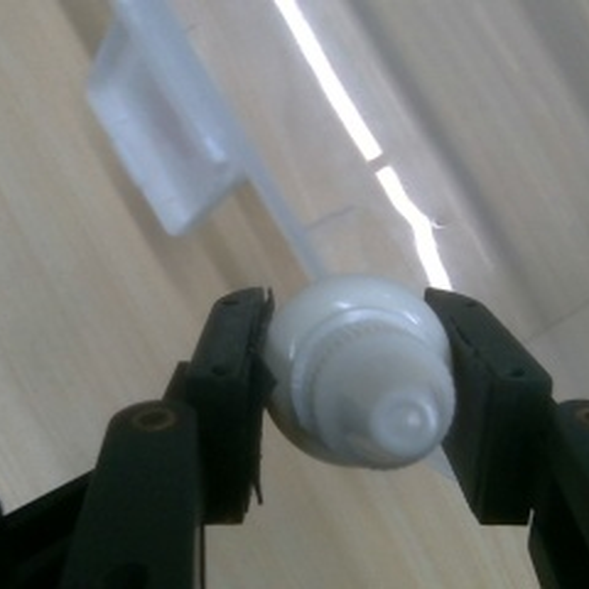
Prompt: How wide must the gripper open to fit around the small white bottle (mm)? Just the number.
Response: 26

